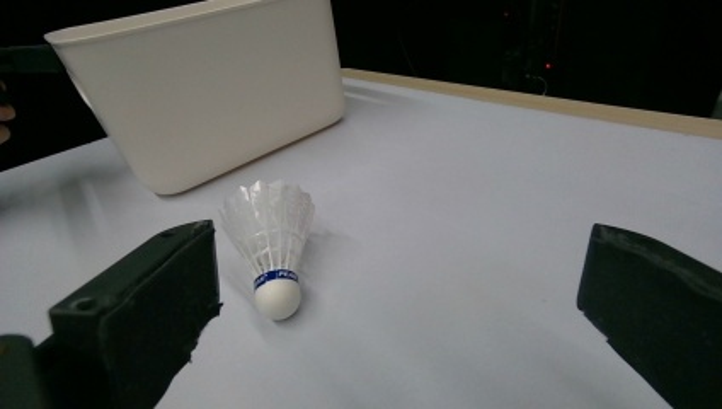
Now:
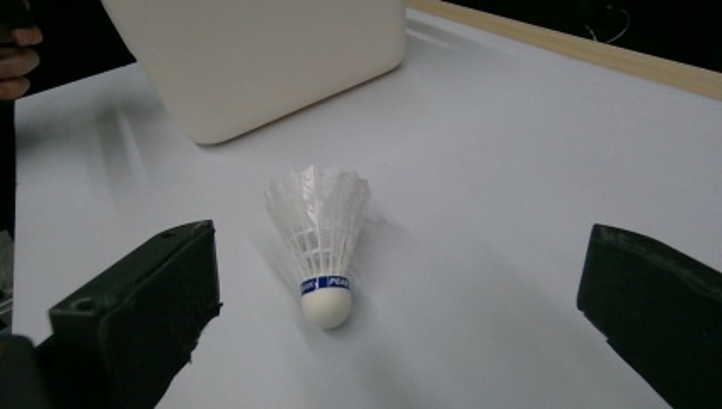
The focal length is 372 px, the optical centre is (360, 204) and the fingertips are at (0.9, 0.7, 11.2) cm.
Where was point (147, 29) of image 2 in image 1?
[115, 91]
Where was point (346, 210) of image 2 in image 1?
[291, 216]
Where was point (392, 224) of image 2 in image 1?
[338, 235]
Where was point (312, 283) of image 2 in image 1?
[263, 278]
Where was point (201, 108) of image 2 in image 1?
[162, 158]
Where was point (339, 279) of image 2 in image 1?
[287, 272]
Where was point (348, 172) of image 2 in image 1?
[291, 186]
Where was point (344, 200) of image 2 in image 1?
[289, 207]
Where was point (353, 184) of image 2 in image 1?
[296, 195]
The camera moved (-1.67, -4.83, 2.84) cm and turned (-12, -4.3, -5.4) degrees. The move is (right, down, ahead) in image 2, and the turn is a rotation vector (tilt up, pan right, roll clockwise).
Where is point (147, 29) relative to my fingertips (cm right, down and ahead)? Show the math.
In image 1: (115, 91)
Lens distortion: small
With the camera's turn undone = (115, 91) rotated by (12, 4.3, 5.4) degrees = (148, -17)
Shift in y = -17 - 29 = -46 px
Pixels from centre = -17 - 204 = -221 px
Depth = (focal length * move down - pixels from centre * move ahead) / shift = (372 * (-4.83) - (-221) * 2.84) / (-46) = (-1796.76 - (-627.64)) / (-46) = -1169.12 / (-46) = 25.4 cm
Right of the camera ~ -14.7 cm
Down from the camera ~ -12.1 cm
Offset = (right, down, depth) - fingertips = (-14.7, -12.1, 25.4) - (0.9, 0.7, 11.2) = (-15.6, -12.8, 14.2) cm
Is that point where the fingertips would close? no
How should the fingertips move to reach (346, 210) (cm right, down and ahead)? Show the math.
In image 1: (291, 216)
Lens distortion: small
With the camera's turn undone = (291, 216) rotated by (12, 4.3, 5.4) degrees = (322, 132)
Shift in y = 132 - 210 = -78 px
Pixels from centre = 132 - 204 = -72 px
Depth = (focal length * move down - pixels from centre * move ahead) / shift = (372 * (-4.83) - (-72) * 2.84) / (-78) = (-1796.76 - (-204.48)) / (-78) = -1592.28 / (-78) = 20.4 cm
Right of the camera = (x - centre x) * depth / focal length = (346 - 360) * 20.4 / 372 = -0.8 cm
Down from the camera = (y - centre y) * depth / focal length = (210 - 204) * 20.4 / 372 = 0.3 cm
Offset = (right, down, depth) - fingertips = (-0.8, 0.3, 20.4) - (0.9, 0.7, 11.2) = (-1.7, -0.4, 9.2) cm
Is that point where the fingertips would close? no
